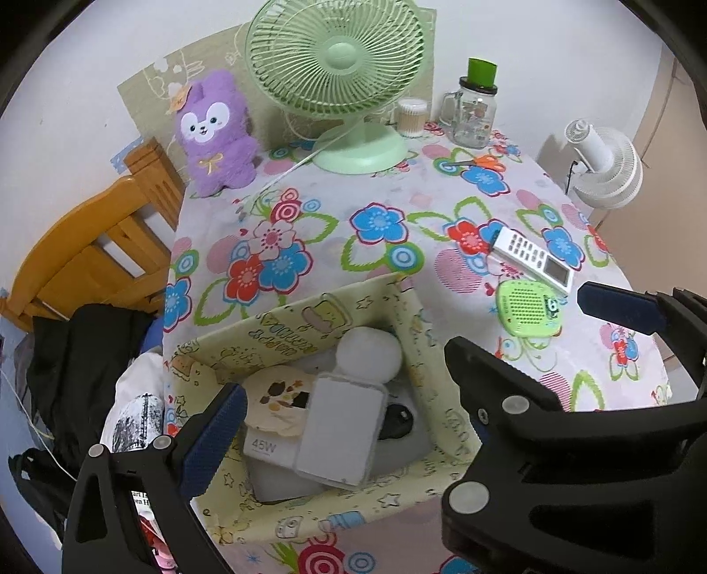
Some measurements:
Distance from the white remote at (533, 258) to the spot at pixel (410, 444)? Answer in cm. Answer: 26.5 centimeters.
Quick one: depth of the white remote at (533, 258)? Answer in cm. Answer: 28.8 centimeters.
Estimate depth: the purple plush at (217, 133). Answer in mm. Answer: 324 millimeters.
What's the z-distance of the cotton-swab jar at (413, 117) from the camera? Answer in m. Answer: 0.414 meters.
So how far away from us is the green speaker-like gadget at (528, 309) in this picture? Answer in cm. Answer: 27.1 centimeters.
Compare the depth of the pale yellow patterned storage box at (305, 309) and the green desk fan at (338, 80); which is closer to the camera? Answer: The pale yellow patterned storage box.
